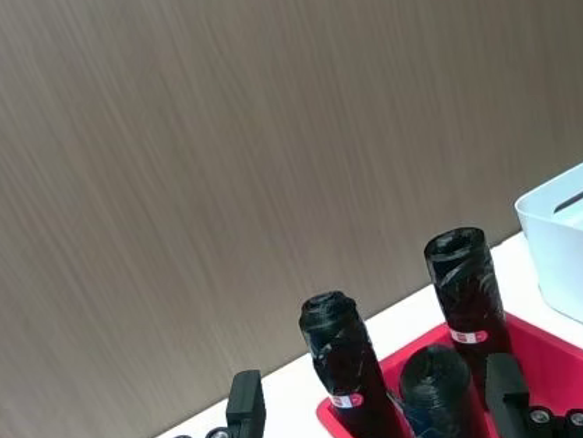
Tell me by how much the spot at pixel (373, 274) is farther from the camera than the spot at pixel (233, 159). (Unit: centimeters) 8.7 cm
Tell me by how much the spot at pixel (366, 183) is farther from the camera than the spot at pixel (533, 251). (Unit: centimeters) 9.9 cm
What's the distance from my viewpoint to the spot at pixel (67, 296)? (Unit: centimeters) 53.0 cm
